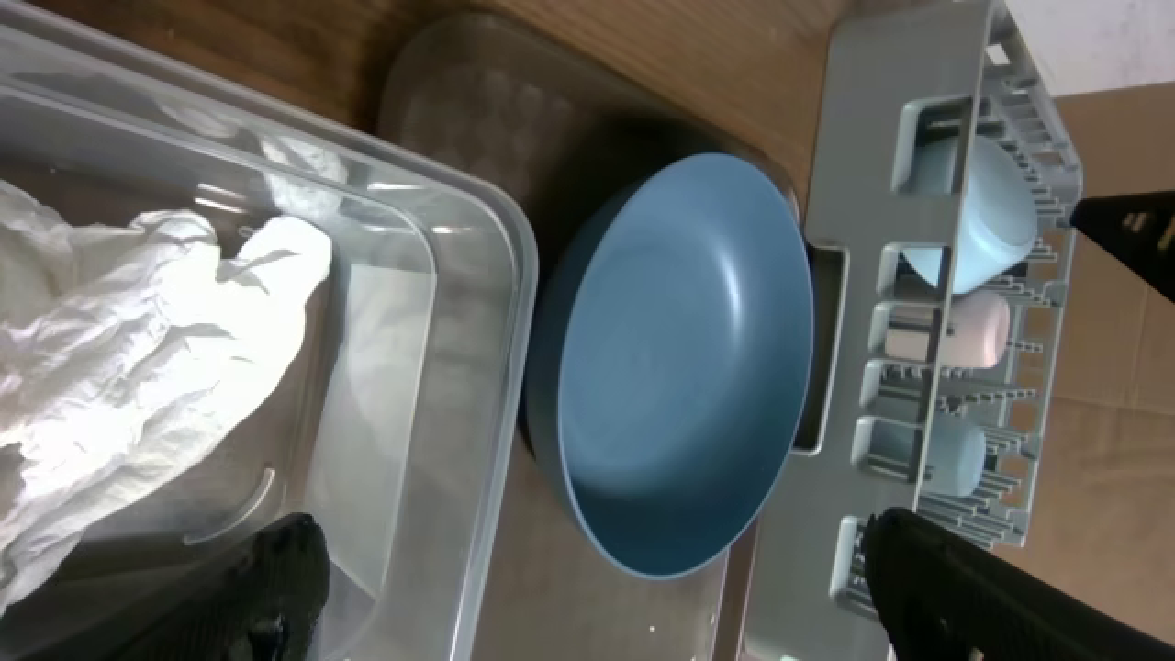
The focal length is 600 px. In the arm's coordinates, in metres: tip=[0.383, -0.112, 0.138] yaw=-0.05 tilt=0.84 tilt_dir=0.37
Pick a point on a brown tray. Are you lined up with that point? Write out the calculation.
Brown tray: pixel (503, 107)
Spot straight below the gripper: (279, 389)
Error right in the picture ≈ 0.093 m
Error up in the picture ≈ 0.103 m
Picture right, in the arm's axes = (cos(yaw), sin(yaw)) = (cos(-0.05), sin(-0.05)) = (0.999, -0.050)
Picture up, in the arm's axes = (-sin(yaw), cos(yaw)) = (0.050, 0.999)
Move = error right × picture right + error up × picture up = 0.093 × (0.999, -0.050) + 0.103 × (0.050, 0.999) = (0.098, 0.098) m
New position = tip + move = (0.383, -0.112) + (0.098, 0.098) = (0.481, -0.014) m
Distance to move = √(0.098² + 0.098²) = 0.139 m
Lined up (within 0.02 m)? 0.139 ≥ 0.02, so no
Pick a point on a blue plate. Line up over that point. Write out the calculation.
Blue plate: pixel (671, 360)
Spot straight below the gripper: (279, 389)
Error right in the picture ≈ 0.205 m
Error up in the picture ≈ -0.018 m, ignoring height (the point only appears above the landing spot because of the viewpoint)
Picture right, in the arm's axes = (cos(yaw), sin(yaw)) = (cos(-0.05), sin(-0.05)) = (0.999, -0.050)
Picture up, in the arm's axes = (-sin(yaw), cos(yaw)) = (0.050, 0.999)
Move = error right × picture right + error up × picture up = 0.205 × (0.999, -0.050) + (-0.018) × (0.050, 0.999) = (0.204, -0.028) m
New position = tip + move = (0.383, -0.112) + (0.204, -0.028) = (0.587, -0.140) m
Distance to move = √(0.204² + (-0.028)²) = 0.206 m
Lined up before moving (within 0.02 m)? 0.206 ≥ 0.02, so no
